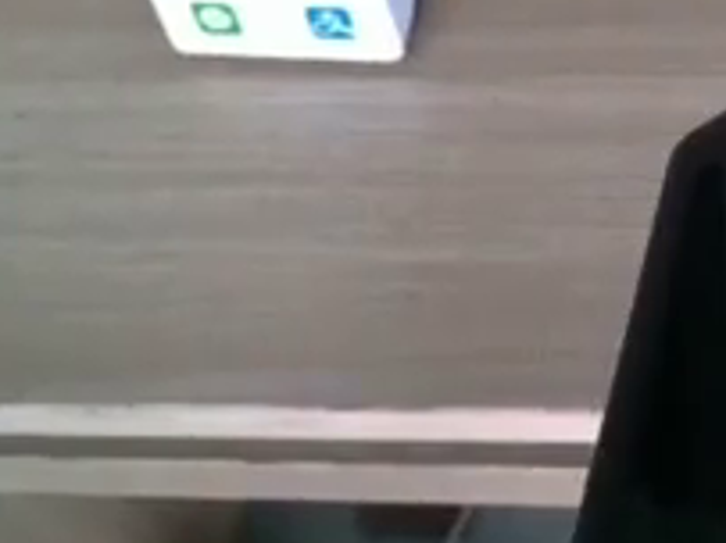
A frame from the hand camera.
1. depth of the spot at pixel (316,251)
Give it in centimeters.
42 cm
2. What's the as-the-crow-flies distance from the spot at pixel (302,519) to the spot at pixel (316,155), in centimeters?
74 cm
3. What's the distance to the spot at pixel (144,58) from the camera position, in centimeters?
49 cm
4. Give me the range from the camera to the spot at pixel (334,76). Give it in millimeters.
458 mm
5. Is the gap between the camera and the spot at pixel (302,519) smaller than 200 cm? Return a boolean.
true
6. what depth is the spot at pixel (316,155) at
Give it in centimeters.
44 cm
